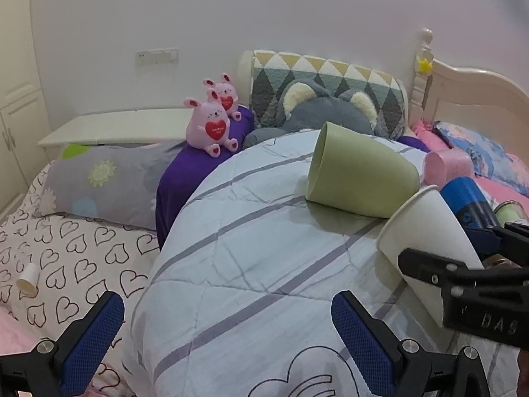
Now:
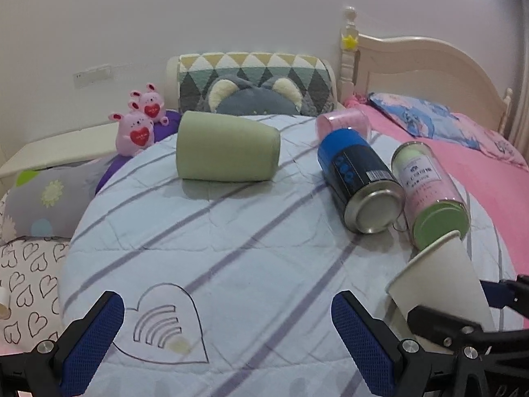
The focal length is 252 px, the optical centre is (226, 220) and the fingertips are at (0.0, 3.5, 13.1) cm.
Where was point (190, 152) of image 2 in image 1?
[332, 173]
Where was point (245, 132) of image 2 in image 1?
[393, 164]
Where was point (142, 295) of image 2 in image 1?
[291, 362]
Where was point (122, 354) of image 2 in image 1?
out of view
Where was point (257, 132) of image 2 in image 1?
[401, 167]
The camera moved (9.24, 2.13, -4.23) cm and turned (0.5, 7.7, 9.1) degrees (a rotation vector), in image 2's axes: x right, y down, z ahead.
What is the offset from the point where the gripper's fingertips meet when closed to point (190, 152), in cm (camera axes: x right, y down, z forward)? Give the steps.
Same point in image 1: (332, 173)
Lens distortion: too large to triangulate
Estimated depth ~ 24.3 cm
Right of the camera ~ -3.6 cm
Down from the camera ~ -6.8 cm
From the fingertips = (right, down, depth) - fingertips = (-3.6, -6.8, 24.3) - (0.0, 3.5, 13.1) = (-3.6, -10.3, 11.2) cm
Between the fingers? no
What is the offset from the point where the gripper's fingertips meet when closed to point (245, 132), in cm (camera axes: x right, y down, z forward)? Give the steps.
Same point in image 1: (393, 164)
Lens distortion: too large to triangulate
Estimated depth ~ 24.3 cm
Right of the camera ~ 1.9 cm
Down from the camera ~ -8.9 cm
From the fingertips = (right, down, depth) - fingertips = (1.9, -8.9, 24.3) - (0.0, 3.5, 13.1) = (1.9, -12.4, 11.2) cm
Between the fingers? no
